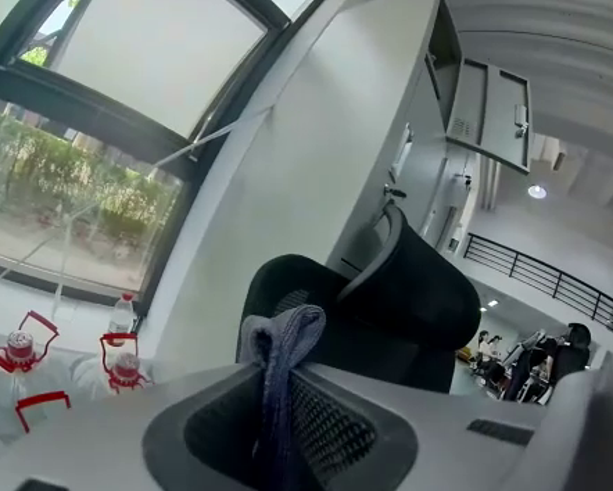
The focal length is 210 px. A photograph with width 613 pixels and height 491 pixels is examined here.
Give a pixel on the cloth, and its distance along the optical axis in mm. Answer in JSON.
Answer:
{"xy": [283, 332], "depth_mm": 98}

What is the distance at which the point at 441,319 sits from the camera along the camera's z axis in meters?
0.350

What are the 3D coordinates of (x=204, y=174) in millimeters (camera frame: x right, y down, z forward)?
(-403, -297, 771)

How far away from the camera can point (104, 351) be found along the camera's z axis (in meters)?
0.363

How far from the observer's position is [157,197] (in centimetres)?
73.5

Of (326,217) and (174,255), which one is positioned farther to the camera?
(174,255)

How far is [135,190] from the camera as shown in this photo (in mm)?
662

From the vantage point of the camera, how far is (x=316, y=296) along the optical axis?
25.2cm

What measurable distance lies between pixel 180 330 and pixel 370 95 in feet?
2.404

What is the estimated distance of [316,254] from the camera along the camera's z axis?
314mm

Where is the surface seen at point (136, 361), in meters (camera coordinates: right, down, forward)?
(-0.423, 0.293, 0.382)

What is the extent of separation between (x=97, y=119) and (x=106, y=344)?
28.34 inches

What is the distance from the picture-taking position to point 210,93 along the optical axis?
0.788 m

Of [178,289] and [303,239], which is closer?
[303,239]

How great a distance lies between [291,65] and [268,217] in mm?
633

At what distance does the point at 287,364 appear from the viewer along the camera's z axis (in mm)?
94

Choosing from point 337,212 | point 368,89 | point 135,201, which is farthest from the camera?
point 135,201

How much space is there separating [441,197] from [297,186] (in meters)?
0.541
